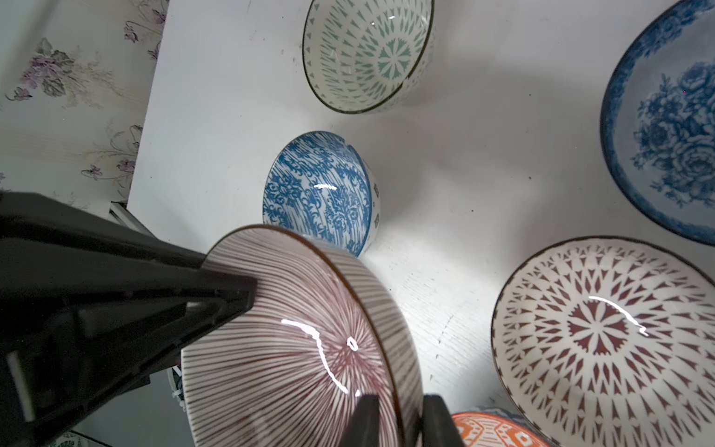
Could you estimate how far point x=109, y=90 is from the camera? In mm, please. Roughly 543 millimeters.
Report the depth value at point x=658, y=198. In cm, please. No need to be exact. About 16 centimeters from the camera.
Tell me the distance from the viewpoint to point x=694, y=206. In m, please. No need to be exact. That's 0.15 meters.
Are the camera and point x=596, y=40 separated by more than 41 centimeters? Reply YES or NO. NO
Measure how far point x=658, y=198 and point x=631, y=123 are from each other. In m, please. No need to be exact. The distance is about 0.04 meters.
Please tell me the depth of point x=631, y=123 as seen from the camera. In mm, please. Maybe 169 millimeters.
